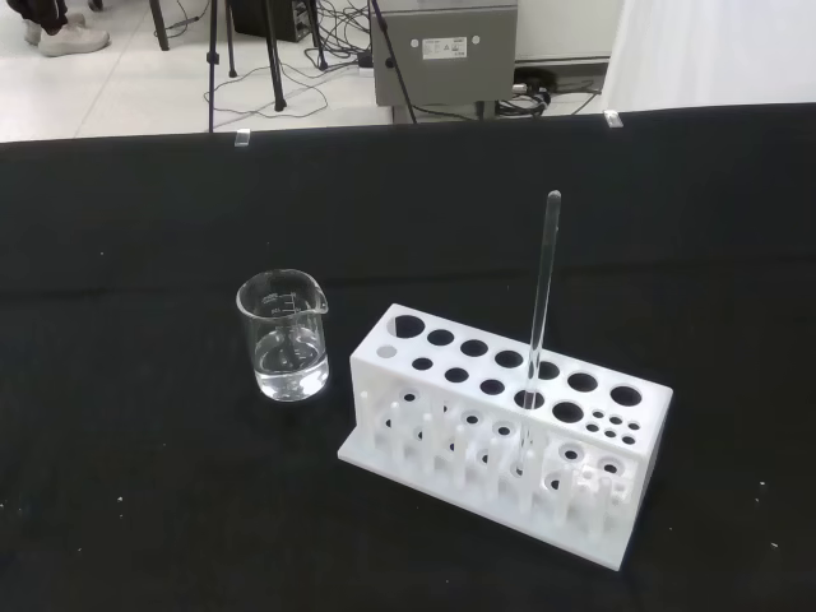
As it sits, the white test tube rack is 0.09 metres tall.
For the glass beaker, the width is 0.06 metres.
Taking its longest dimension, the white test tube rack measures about 0.23 metres.
